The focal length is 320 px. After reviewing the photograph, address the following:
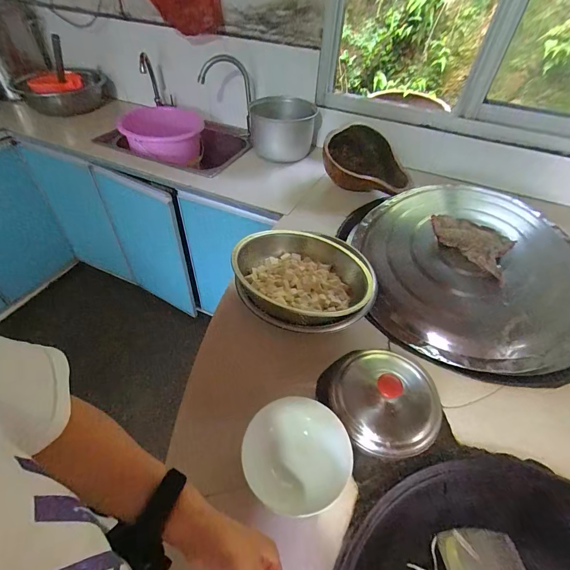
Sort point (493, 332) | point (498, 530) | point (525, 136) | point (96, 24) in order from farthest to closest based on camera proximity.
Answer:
1. point (96, 24)
2. point (525, 136)
3. point (493, 332)
4. point (498, 530)

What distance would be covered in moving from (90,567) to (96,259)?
5.564 feet

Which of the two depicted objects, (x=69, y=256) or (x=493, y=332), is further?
(x=69, y=256)

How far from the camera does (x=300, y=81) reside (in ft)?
4.252

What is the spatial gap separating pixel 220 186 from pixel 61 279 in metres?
1.032

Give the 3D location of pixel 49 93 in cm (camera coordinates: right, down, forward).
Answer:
(-94.8, -76.8, 129.7)

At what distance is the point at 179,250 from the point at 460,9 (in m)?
2.396

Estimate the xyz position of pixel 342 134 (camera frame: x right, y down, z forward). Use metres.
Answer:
(0.174, -0.458, 0.980)

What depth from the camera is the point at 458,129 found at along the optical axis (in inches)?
40.67

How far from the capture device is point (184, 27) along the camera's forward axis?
1292 millimetres

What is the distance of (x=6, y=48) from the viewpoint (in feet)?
4.803

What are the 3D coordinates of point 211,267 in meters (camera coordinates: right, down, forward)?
(-0.327, -0.076, 1.437)

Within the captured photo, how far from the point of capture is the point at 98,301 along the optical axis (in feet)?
5.167

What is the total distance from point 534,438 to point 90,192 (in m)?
1.572

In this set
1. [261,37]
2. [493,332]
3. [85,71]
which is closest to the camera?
[493,332]

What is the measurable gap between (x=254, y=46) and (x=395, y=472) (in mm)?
1359

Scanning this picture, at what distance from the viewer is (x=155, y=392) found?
1.448 metres

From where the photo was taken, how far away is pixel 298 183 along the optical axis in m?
1.100

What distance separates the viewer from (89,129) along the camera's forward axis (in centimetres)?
124.4

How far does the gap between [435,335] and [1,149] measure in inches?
62.52

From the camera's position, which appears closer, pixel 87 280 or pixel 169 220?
pixel 169 220

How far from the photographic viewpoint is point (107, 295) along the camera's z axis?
1.602m
